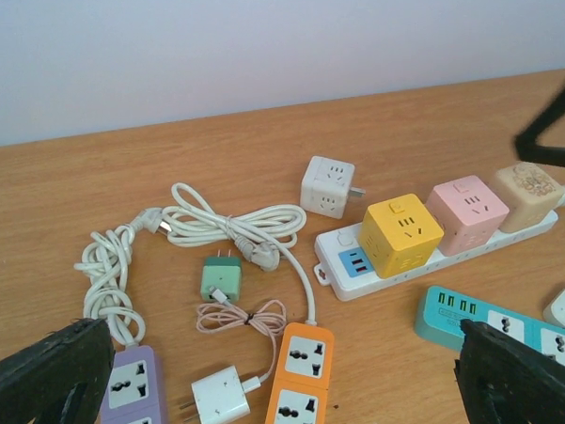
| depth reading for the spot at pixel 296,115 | 631 millimeters. |
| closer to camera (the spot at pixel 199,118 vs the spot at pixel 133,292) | The spot at pixel 133,292. |
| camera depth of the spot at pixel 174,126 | 608 millimeters. |
